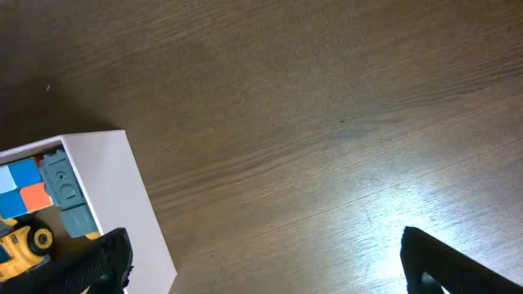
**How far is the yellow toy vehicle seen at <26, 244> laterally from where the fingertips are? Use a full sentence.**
Seen from the wrist camera, the yellow toy vehicle seen at <26, 244> is offset from the fingertips by 242 millimetres to the left.

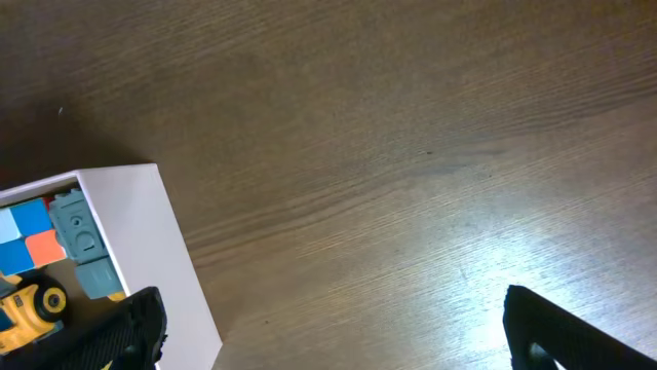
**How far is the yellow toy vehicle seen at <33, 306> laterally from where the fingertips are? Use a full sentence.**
Seen from the wrist camera, the yellow toy vehicle seen at <33, 306> is offset from the fingertips by 242 millimetres to the left.

